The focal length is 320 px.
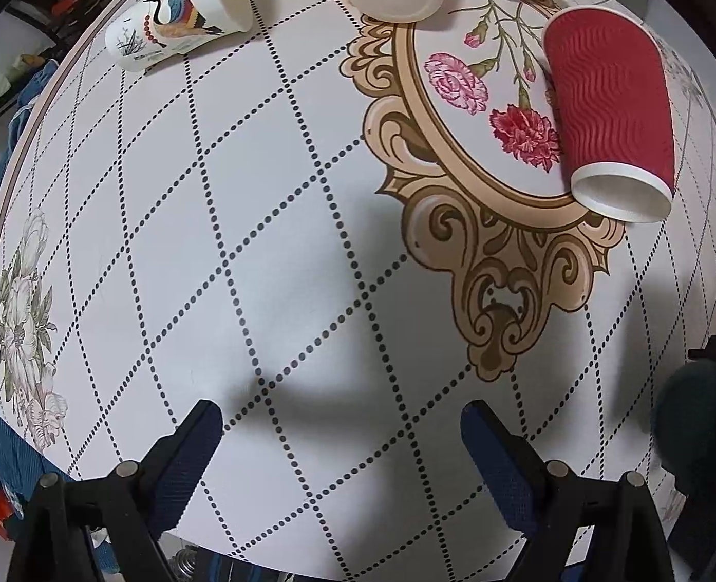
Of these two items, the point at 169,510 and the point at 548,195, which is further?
the point at 548,195

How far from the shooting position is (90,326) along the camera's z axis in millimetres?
156

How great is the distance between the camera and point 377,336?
0.522 feet

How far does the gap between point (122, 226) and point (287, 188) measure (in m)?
0.117

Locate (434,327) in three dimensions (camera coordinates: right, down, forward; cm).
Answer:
(4.0, 1.9, 16.0)

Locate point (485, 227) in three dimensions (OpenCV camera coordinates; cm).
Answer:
(7.2, -3.6, 16.5)

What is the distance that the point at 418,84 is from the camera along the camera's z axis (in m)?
0.172

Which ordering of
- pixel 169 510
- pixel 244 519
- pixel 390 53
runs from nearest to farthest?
pixel 169 510, pixel 244 519, pixel 390 53

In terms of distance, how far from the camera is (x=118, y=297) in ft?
0.520

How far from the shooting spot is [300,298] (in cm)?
16.0

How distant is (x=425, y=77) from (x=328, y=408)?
0.215 m

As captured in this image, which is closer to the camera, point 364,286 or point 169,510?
point 169,510

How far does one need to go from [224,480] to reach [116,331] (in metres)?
0.117

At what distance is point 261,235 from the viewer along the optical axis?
0.534ft

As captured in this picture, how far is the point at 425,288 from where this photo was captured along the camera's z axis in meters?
0.162

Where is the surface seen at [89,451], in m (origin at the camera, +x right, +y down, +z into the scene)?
(-0.204, 0.119, 0.148)

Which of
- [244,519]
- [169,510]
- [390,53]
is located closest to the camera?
[169,510]

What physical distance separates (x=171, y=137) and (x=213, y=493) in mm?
235

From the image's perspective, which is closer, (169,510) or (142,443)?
(169,510)

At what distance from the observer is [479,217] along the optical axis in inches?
6.52

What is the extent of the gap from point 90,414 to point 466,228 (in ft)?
0.921

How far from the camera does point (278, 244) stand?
0.162 m

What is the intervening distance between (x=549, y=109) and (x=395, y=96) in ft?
0.387
